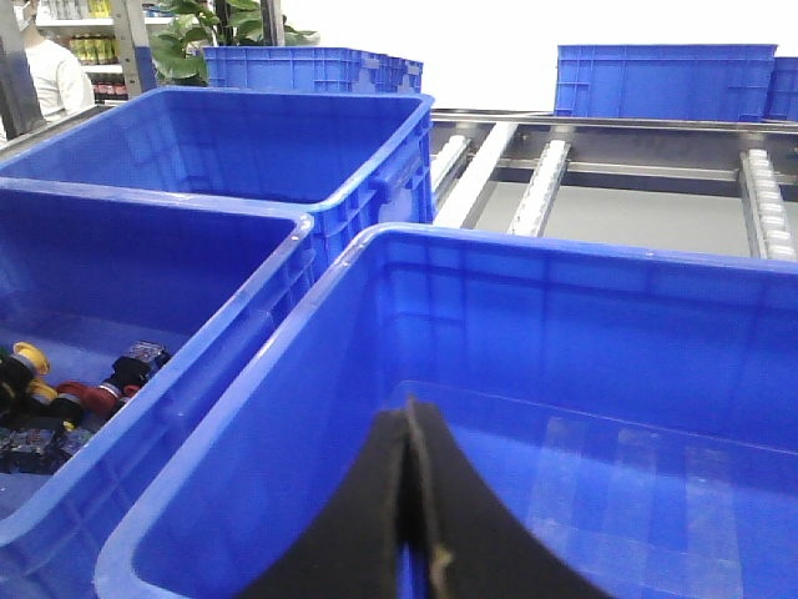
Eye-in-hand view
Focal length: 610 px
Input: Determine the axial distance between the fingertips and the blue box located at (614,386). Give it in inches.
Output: It's 13.1 inches.
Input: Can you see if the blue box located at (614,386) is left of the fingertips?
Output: no
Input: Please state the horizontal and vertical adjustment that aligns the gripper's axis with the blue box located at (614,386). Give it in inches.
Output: You'd move 6.6 inches to the right and 6.9 inches down.
